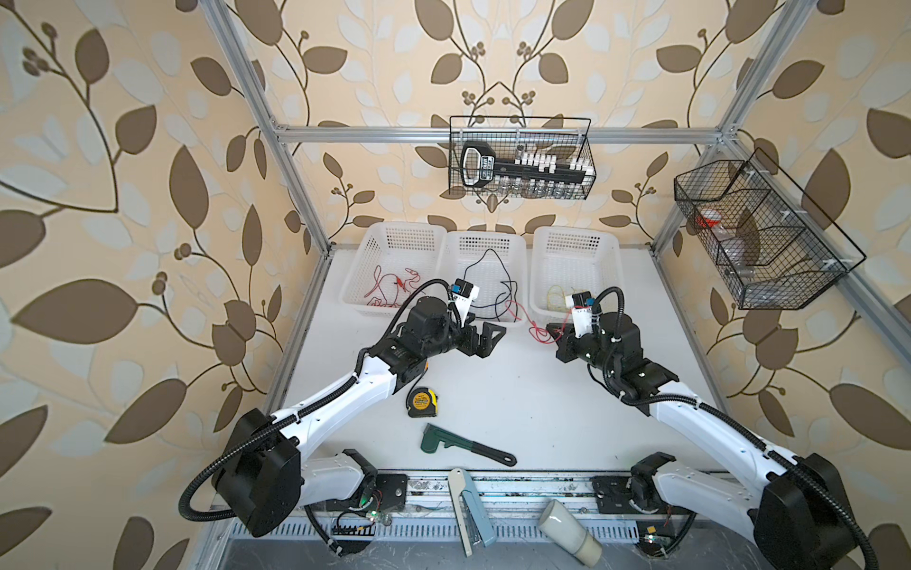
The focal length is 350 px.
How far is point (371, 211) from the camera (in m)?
1.141
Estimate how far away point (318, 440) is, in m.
0.458
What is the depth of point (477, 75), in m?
0.832
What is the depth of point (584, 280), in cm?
112.7
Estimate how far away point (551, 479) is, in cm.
78.0
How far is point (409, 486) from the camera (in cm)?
76.9
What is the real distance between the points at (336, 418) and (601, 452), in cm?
62.2
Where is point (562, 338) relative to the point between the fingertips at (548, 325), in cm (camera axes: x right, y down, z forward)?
0.4, 1.5, -10.5
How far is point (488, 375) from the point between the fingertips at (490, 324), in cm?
21.7
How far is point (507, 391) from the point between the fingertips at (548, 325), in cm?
22.2
